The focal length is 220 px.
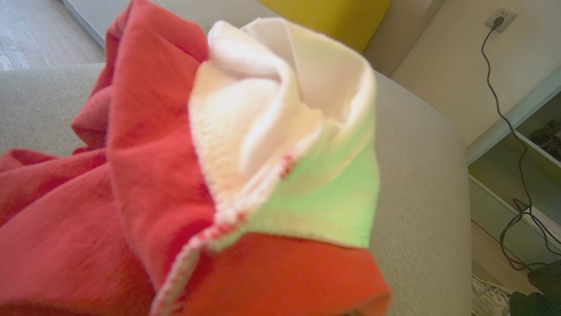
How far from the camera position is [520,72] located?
2.159 ft
